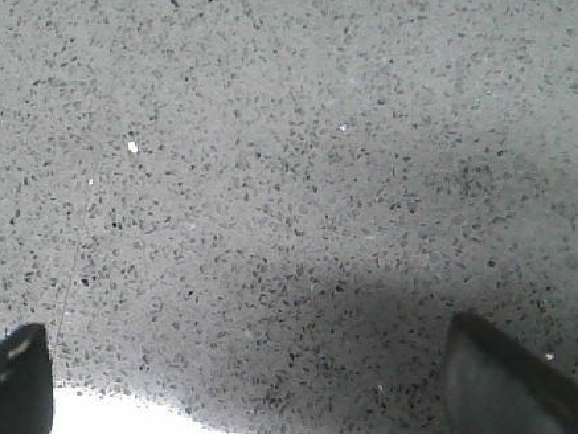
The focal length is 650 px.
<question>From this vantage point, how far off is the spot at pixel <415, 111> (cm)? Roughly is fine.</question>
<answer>25 centimeters</answer>
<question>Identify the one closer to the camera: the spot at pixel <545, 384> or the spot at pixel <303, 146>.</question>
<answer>the spot at pixel <545, 384></answer>
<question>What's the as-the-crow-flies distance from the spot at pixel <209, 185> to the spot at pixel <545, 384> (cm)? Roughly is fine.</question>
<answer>18 centimeters</answer>
